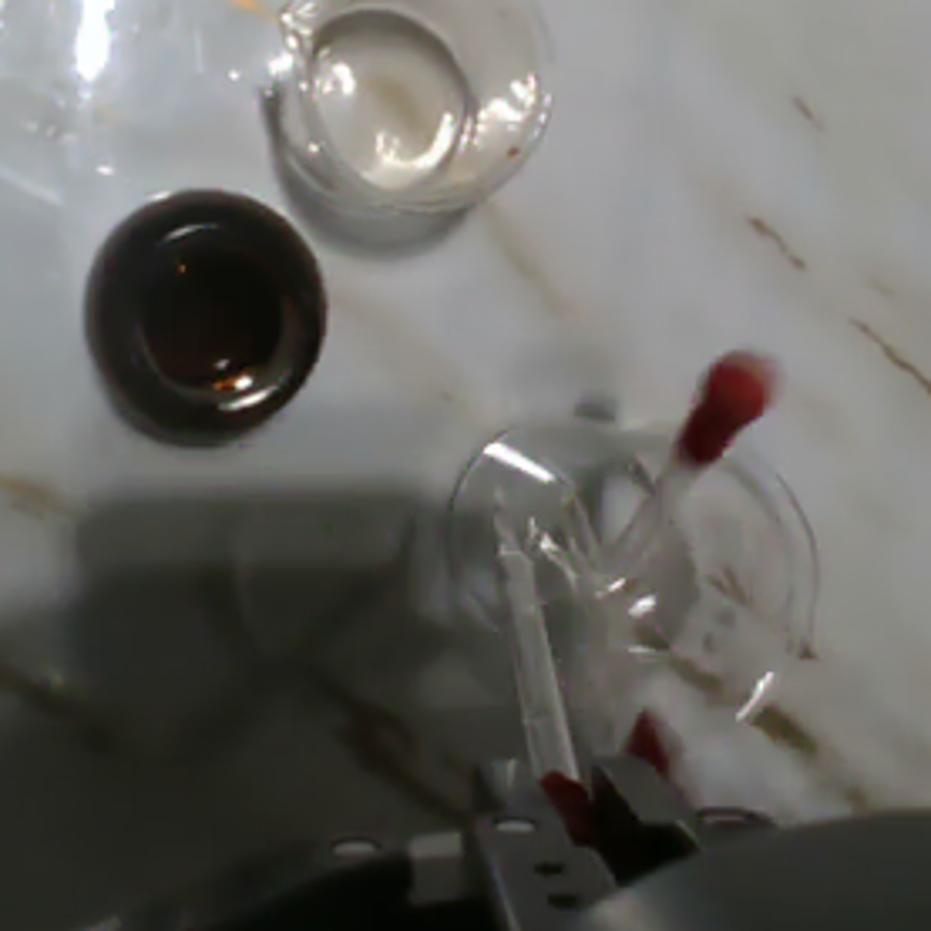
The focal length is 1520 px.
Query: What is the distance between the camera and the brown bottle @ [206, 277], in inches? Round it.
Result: Roughly 13 in.
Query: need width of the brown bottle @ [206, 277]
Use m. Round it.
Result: It's about 0.05 m across.
